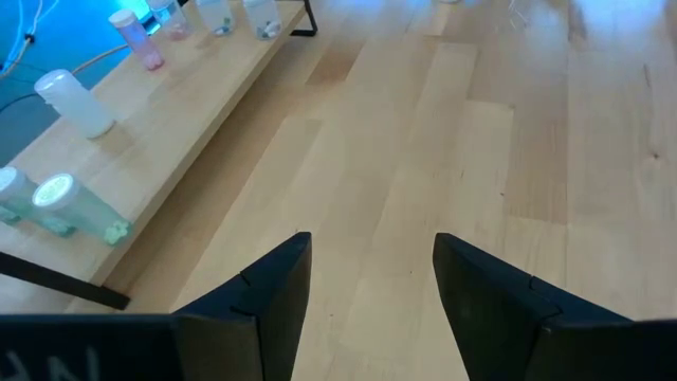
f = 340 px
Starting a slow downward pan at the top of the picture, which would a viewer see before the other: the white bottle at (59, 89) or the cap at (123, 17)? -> the cap
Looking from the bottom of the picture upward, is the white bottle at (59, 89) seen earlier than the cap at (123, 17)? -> yes
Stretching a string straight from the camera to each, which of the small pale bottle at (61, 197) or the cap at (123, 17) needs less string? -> the small pale bottle
